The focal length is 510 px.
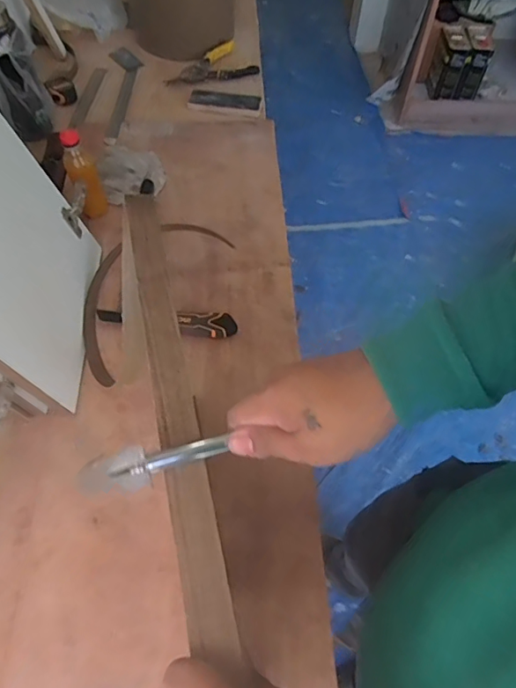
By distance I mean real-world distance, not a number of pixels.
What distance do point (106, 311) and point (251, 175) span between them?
0.440 meters

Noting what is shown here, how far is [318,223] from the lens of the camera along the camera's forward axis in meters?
1.875

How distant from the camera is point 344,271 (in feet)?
5.801

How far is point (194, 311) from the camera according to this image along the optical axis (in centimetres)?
89.7

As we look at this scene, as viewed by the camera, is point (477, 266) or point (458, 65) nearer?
point (477, 266)

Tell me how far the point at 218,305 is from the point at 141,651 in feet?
1.749

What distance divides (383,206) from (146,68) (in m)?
1.006

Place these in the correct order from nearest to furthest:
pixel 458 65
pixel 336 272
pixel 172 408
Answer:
1. pixel 172 408
2. pixel 336 272
3. pixel 458 65

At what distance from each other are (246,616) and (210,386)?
340 mm

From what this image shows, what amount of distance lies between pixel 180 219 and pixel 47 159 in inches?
12.70

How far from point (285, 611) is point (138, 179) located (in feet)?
2.784

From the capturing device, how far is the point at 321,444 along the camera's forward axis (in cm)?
32.2

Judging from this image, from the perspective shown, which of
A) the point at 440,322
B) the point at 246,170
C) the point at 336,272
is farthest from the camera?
the point at 336,272

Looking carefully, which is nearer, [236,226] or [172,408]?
[172,408]

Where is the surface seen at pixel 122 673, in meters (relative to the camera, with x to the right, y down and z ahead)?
(-0.159, 0.387, 0.598)

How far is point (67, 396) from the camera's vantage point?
2.527 ft

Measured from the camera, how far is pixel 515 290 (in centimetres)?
32.0

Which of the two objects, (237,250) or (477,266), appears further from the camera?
(477,266)

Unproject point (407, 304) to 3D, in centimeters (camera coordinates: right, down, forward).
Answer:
(49.3, -12.9, 168.0)

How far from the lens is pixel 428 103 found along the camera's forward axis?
2151mm

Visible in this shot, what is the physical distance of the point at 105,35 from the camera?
1.377 m

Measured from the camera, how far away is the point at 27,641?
62.5cm

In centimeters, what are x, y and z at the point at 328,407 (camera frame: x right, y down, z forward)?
(4.4, 4.0, 32.2)
